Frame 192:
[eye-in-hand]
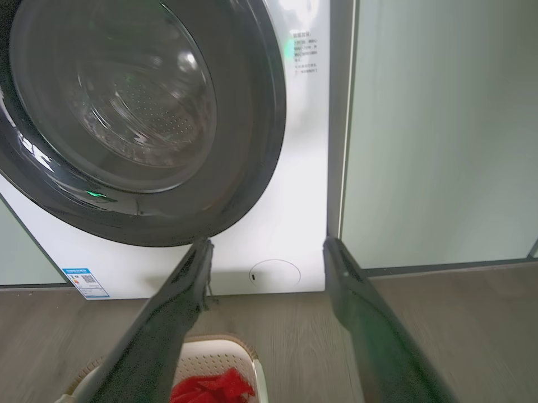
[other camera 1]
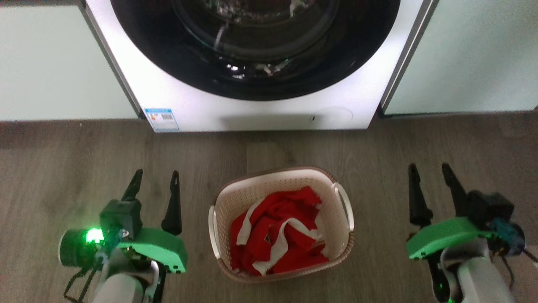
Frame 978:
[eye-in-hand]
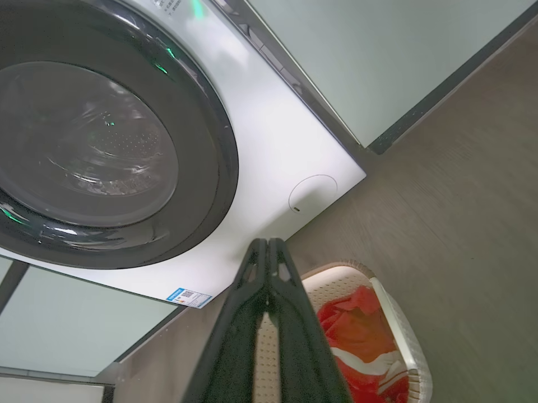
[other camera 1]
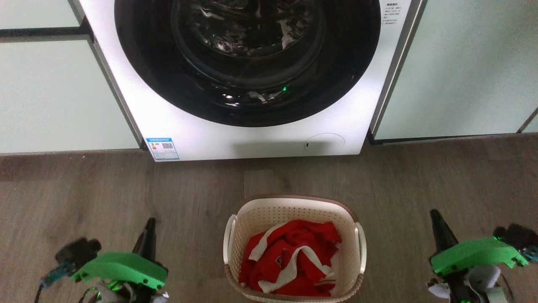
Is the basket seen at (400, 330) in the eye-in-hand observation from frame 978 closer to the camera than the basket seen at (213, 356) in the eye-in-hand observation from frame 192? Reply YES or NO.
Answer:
YES
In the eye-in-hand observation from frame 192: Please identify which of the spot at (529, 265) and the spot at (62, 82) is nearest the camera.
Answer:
The spot at (62, 82)
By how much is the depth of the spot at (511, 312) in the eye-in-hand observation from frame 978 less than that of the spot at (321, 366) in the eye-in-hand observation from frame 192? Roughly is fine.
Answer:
147 mm
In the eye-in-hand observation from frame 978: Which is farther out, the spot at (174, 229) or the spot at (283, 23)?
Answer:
The spot at (174, 229)
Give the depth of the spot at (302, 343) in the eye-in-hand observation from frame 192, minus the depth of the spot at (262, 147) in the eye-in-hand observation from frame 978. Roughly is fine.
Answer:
80 mm
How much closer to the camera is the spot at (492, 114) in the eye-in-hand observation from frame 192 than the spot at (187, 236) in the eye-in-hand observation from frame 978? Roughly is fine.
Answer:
113 mm
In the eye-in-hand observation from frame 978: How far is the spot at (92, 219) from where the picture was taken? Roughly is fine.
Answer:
516 mm
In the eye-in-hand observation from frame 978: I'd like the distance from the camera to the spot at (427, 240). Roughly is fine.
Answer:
507 mm
